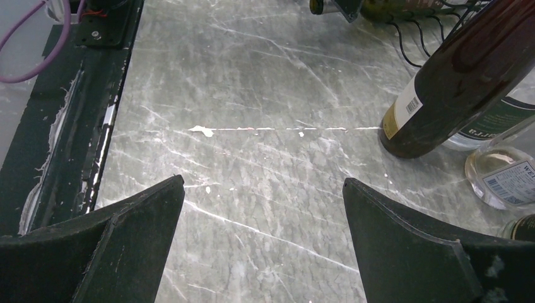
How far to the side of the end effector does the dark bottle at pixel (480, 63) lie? 17 cm to the right.
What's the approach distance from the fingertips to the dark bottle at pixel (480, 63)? 11 cm.
